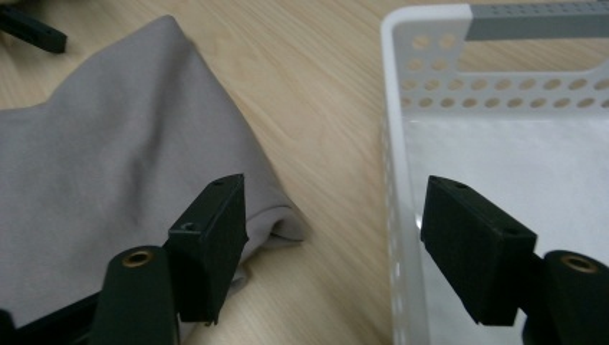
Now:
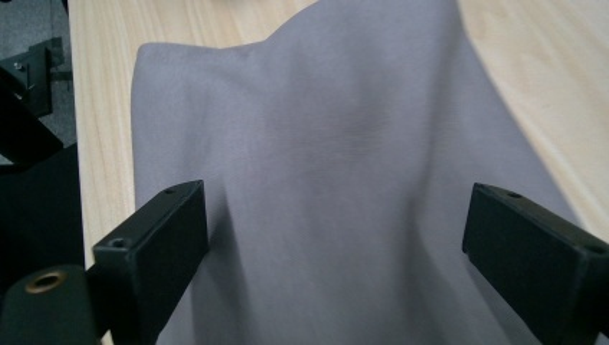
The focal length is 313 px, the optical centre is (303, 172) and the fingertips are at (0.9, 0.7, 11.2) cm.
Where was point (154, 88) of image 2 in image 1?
out of view
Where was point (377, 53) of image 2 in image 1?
[122, 81]
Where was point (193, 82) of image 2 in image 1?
out of view
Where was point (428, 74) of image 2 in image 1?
[156, 84]
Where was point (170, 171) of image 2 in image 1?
out of view
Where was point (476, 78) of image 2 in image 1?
[201, 78]
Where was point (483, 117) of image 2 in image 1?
[204, 100]
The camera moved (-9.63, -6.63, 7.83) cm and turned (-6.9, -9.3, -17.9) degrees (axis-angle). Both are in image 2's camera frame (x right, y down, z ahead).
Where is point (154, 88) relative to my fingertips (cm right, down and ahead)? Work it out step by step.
In image 1: out of view, so can't triangulate
Depth by eye ≈ 14.9 cm
Right of the camera = (x - centre x) × depth / focal length = (154 - 303) × 14.9 / 313 = -7.1 cm
Down from the camera = (y - centre y) × depth / focal length = (88 - 172) × 14.9 / 313 = -4.0 cm
From the fingertips = (right, down, depth) - fingertips = (-7.1, -4.0, 14.9) - (0.9, 0.7, 11.2) = (-8.0, -4.7, 3.7) cm
If I closed now, would that point be between the fingertips? no
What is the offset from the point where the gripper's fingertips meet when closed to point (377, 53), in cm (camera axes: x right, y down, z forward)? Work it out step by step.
In image 1: (122, 81)
Lens distortion: small
Corrected for the turn = (122, 81) rotated by (6.9, 9.3, 17.9) degrees = (217, 3)
Shift in x = 217 - 377 = -160 px
Pixels from centre = 217 - 303 = -86 px
Depth = (focal length × move right - pixels from centre × move ahead) / shift = (313 × (-9.63) - (-86) × 7.83) / (-160) = (-3014.19 - (-673.38)) / (-160) = -2340.81 / (-160) = 14.6 cm
Right of the camera = (x - centre x) × depth / focal length = (377 - 303) × 14.6 / 313 = 3.5 cm
Down from the camera = (y - centre y) × depth / focal length = (53 - 172) × 14.6 / 313 = -5.6 cm
From the fingertips = (right, down, depth) - fingertips = (3.5, -5.6, 14.6) - (0.9, 0.7, 11.2) = (2.6, -6.3, 3.4) cm
If I closed now, would that point be between the fingertips? no
